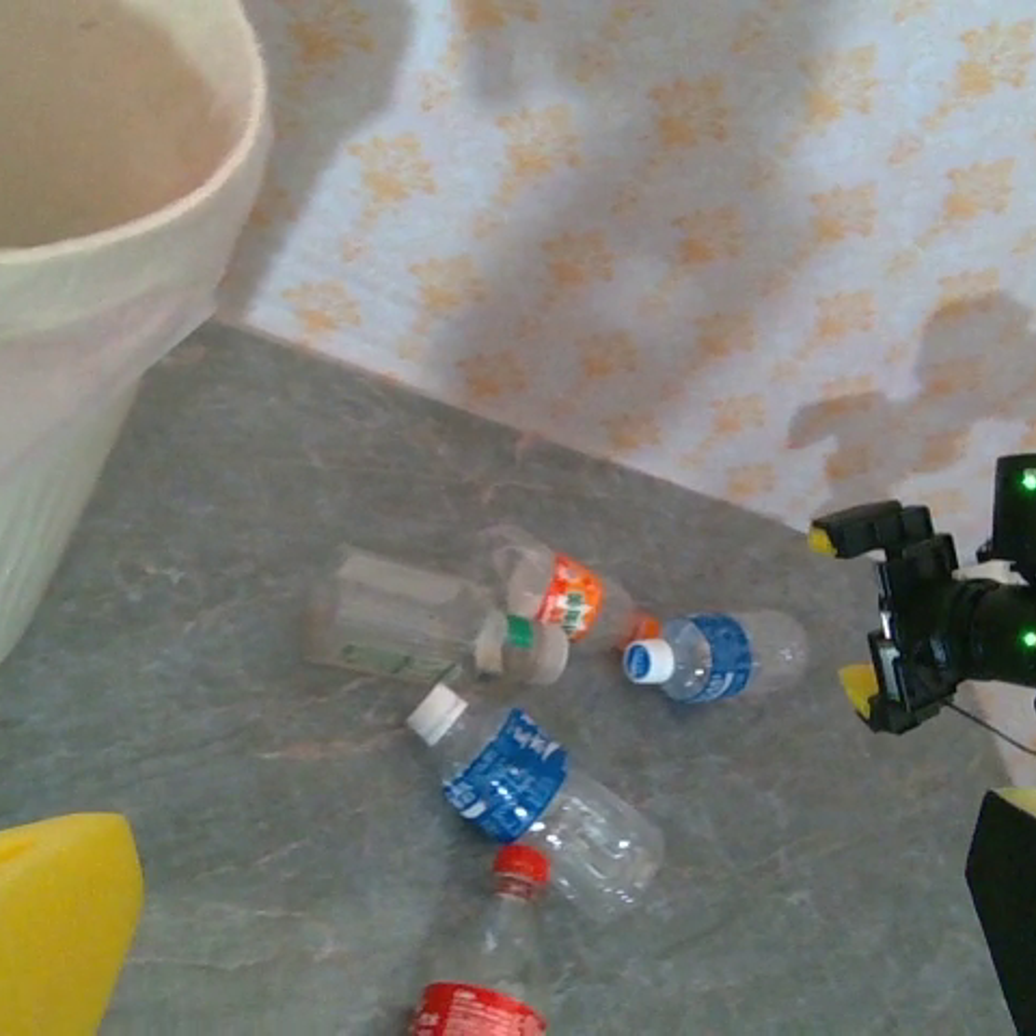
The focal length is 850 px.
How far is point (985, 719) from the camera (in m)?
0.885
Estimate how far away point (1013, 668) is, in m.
0.453
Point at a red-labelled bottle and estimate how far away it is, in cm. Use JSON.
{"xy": [491, 991], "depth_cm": 38.5}
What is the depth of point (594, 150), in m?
0.543
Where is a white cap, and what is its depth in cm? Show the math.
Location: (443, 706)
Endpoints: (419, 735), (454, 691)
Span in pixels = √((454 − 419)² + (735 − 691)²) = 56 px
Actual span ≈ 3.1 cm
Depth = focal length × actual span / span in pixels = 850 × 3.1 / 56 = 47.1 cm
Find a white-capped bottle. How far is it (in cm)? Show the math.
Location: (711, 657)
Endpoints: (713, 613), (717, 699)
Span in pixels = √((717 − 713)² + (699 − 613)²) = 86 px
Actual span ≈ 6.2 cm
Depth = focal length × actual span / span in pixels = 850 × 6.2 / 86 = 61.3 cm
